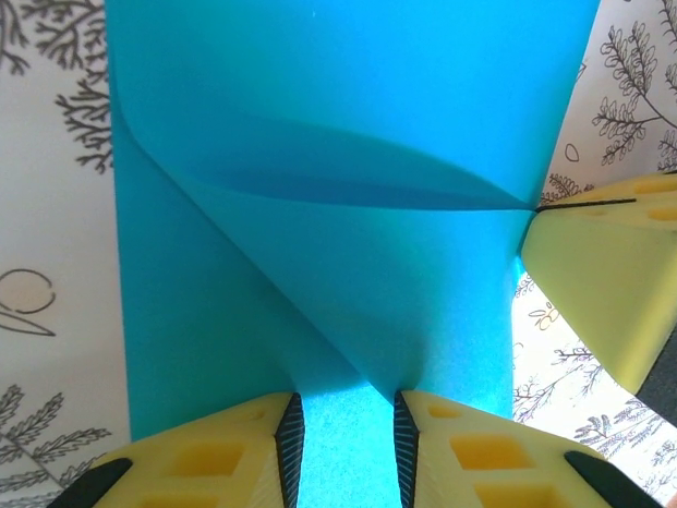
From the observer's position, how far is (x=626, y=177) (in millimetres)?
122

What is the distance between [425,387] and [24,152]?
9.8cm

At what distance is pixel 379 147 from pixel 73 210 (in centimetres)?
5.3

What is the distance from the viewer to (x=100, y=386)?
0.072 meters

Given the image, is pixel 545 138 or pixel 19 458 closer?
pixel 19 458

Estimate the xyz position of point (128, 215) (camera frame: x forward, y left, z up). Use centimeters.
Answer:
(6.5, 3.2, 0.6)

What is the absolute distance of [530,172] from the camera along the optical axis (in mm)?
103

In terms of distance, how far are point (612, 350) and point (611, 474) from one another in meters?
0.035

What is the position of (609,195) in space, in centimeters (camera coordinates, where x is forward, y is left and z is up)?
(10.2, -6.6, 1.4)

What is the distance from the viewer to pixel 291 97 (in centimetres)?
7.1

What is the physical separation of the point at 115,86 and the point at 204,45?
14 mm

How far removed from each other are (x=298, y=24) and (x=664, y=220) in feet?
0.263

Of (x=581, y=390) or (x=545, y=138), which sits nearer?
(x=545, y=138)

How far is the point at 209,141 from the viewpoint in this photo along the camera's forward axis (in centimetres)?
6.7

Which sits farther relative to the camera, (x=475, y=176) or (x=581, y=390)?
(x=581, y=390)

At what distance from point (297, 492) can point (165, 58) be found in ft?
0.303

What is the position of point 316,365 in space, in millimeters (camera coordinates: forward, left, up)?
(93, 5, -25)

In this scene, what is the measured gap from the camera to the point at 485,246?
0.104m

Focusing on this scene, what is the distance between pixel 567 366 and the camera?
14.4 cm

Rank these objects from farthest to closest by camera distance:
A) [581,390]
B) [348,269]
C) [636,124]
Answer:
[581,390]
[636,124]
[348,269]

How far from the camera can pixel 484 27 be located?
0.273 ft

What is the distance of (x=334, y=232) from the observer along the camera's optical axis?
0.274ft

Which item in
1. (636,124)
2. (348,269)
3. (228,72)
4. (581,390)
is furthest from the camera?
(581,390)
